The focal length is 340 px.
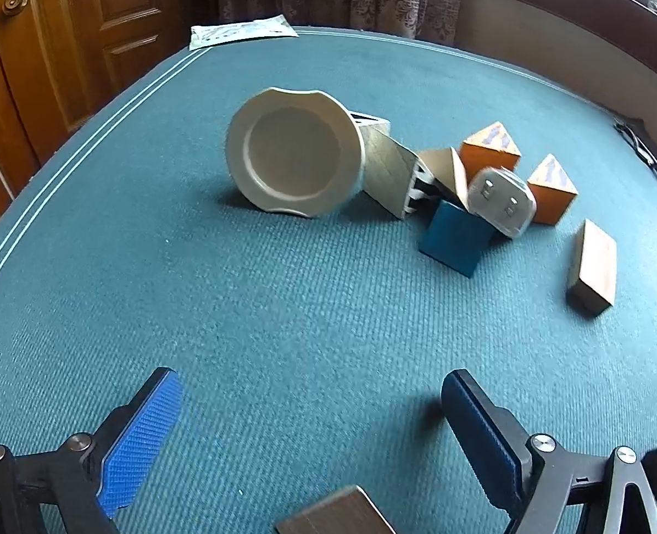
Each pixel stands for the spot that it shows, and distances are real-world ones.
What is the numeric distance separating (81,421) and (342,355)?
0.107 m

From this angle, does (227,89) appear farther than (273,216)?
Yes

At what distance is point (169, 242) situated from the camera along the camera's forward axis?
151mm

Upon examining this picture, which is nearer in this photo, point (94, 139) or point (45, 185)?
point (45, 185)

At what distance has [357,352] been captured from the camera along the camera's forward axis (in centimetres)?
12.4

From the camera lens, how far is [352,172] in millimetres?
151

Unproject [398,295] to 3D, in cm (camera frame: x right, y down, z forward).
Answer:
(3.0, 1.2, 14.1)

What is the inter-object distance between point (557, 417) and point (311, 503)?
0.105 metres

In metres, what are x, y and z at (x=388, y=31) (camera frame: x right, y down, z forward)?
(0.130, -0.483, 0.564)

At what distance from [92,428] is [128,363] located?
1.23 inches

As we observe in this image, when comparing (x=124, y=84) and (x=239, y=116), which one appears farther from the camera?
(x=124, y=84)

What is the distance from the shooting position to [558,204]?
164 mm

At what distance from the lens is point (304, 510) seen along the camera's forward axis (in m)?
0.085

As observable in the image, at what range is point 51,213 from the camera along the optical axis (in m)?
0.160

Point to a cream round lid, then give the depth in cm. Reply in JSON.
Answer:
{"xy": [294, 151], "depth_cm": 15.3}

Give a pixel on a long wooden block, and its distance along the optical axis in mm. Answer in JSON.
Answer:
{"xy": [593, 268], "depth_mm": 142}

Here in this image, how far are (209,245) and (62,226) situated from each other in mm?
103

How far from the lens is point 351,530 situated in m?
0.076

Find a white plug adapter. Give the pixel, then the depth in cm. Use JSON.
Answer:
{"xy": [500, 200], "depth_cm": 13.3}

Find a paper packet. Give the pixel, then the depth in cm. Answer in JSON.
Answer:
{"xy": [241, 31], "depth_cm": 37.4}

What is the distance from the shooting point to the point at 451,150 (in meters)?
0.158

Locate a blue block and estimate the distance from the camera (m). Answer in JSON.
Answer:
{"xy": [456, 238], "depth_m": 0.149}
